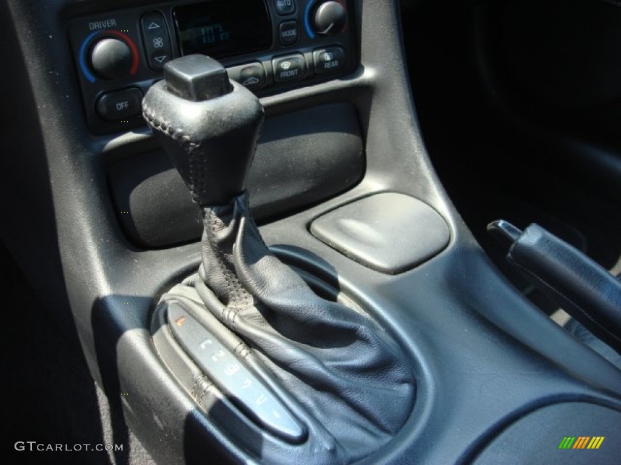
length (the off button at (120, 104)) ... 3.3cm.
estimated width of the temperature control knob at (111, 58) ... 3.1cm.
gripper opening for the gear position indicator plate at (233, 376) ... 2.2cm.
